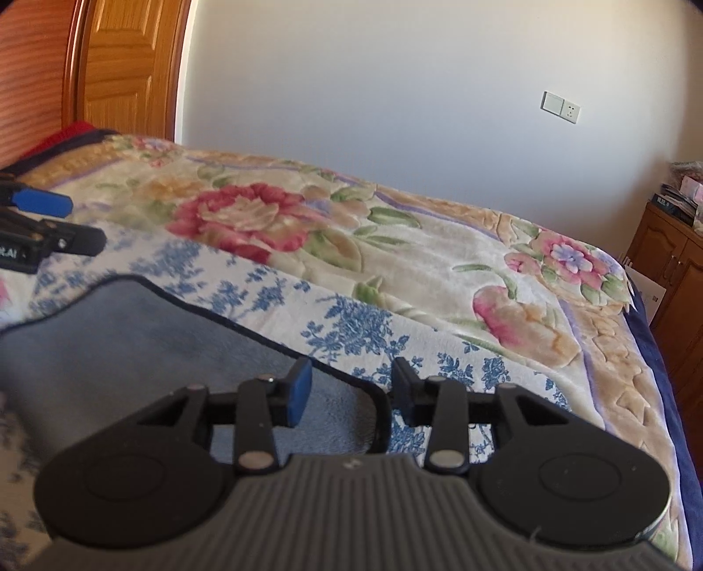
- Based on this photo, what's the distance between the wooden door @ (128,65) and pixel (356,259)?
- roughly 158.9 centimeters
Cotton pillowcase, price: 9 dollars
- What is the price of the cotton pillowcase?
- The cotton pillowcase costs 9 dollars.
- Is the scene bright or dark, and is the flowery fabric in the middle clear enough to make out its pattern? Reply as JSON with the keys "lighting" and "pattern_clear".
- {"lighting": "bright", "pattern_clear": true}
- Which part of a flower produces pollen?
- The anther
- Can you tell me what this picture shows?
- A dark gripper is in front of a grey mat with a black edge on flower-patterned fabric, with a pale wall, a wooden door and a wooden cabinet behind.
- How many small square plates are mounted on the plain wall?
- There are two small square plates on the wall.
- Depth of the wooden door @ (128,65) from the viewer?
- roughly 99.3 centimeters
